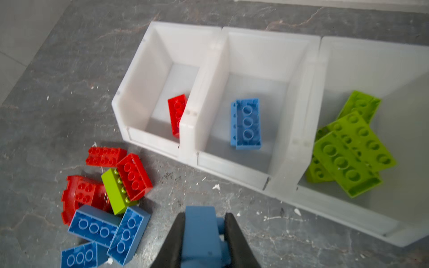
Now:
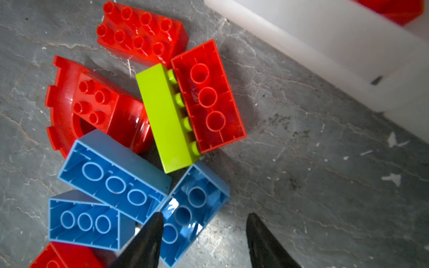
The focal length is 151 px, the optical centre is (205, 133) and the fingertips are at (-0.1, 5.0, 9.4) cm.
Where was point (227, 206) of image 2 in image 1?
[153, 226]
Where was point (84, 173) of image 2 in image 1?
[79, 226]
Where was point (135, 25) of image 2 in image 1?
[101, 154]
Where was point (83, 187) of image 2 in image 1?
[79, 233]
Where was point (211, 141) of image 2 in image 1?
[134, 194]
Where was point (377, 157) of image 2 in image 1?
[208, 179]
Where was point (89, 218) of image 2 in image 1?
[82, 255]
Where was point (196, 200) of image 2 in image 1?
[131, 225]
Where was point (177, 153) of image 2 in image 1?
[118, 204]
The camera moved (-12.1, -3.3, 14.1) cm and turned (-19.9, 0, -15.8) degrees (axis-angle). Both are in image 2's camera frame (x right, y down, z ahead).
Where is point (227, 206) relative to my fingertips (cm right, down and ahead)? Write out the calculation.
Same point in image 1: (153, 226)
Lens distortion: small
Without the rotation = (153, 226) rotated by (19.9, 0, 15.8) degrees = (145, 150)
Disparity in x = 145 − 227 = -82 px
Pixels from centre = 145 − 205 = -60 px
Depth = (focal length × move right − pixels from centre × move ahead) ÷ disparity = (151 × (-12.1) − (-60) × 14.1) ÷ (-82) = (-1827.1 − (-846)) ÷ (-82) = -981.1 ÷ (-82) = 12.0 cm
Right of the camera ≈ 1.8 cm
Down from the camera ≈ 5.4 cm
From the fingertips = (right, down, depth) − fingertips = (1.8, 5.4, 12.0) − (-0.1, 5.0, 9.4) = (1.9, 0.4, 2.6) cm
Is that point where the fingertips would close? no
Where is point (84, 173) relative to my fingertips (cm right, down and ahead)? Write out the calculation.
Same point in image 1: (79, 226)
Lens distortion: small, but non-square pixels can throw off triangulation
Depth ≈ 9.7 cm
Right of the camera ≈ -7.8 cm
Down from the camera ≈ 2.4 cm
From the fingertips = (right, down, depth) − fingertips = (-7.8, 2.4, 9.7) − (-0.1, 5.0, 9.4) = (-7.7, -2.6, 0.3) cm
Is that point where the fingertips would close? no
